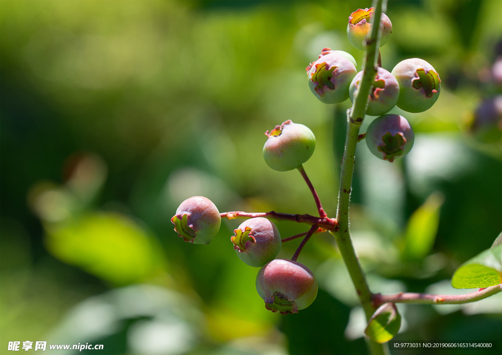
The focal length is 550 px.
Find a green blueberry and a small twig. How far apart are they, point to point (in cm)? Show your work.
Green blueberry: at (286, 286), depth ≈ 10.3 cm
Small twig: at (286, 216), depth ≈ 10.9 cm
Difference in the image plane ≈ 1.3 cm
Depth difference = 10.9 − 10.3 = 0.6 cm
Total distance = √(difference in the image plane² + depth difference²) = √(1.3² + 0.6²) = 1.4 cm
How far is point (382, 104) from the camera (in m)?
0.10
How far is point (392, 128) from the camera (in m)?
0.10
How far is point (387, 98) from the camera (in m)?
0.10
